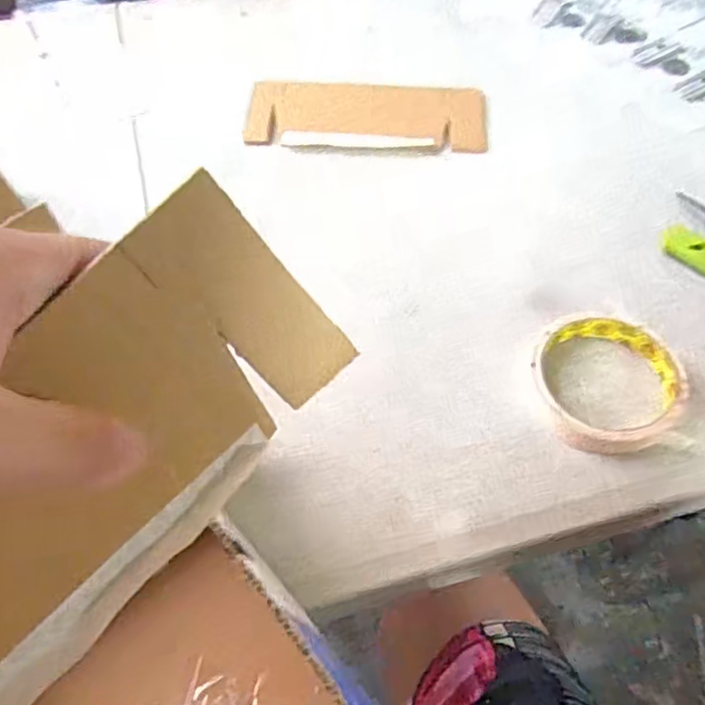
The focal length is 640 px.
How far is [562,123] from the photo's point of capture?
531 millimetres

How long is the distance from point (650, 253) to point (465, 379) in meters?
0.174

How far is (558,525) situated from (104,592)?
0.817ft

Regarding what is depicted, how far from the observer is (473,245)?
46.1 cm

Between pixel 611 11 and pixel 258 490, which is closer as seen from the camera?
pixel 258 490

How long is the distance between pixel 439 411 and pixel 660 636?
0.886 meters

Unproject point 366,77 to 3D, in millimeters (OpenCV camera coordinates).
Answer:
(12, -239, 555)

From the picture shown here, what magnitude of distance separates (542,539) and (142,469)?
0.244m

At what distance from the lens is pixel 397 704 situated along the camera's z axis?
0.554 meters

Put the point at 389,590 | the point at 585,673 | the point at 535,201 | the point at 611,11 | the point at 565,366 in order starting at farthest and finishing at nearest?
the point at 585,673, the point at 611,11, the point at 535,201, the point at 565,366, the point at 389,590

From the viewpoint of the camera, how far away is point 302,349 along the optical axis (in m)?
0.193

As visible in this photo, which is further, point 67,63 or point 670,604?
point 670,604

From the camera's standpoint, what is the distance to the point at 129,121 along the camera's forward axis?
0.540m

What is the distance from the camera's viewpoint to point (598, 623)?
1.030 metres

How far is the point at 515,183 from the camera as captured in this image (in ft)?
1.618

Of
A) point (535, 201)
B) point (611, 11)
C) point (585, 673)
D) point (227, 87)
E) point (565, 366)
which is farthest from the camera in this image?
point (585, 673)

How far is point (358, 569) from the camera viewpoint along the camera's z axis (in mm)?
341

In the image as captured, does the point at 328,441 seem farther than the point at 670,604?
No

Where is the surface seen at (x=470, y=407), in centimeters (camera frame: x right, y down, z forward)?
(7.0, 3.3, 37.9)

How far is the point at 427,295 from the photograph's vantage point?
434 millimetres

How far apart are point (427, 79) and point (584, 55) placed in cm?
15.3

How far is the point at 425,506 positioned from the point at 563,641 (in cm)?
81.9

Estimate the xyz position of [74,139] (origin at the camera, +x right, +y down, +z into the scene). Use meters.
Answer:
(-0.228, -0.175, 0.523)
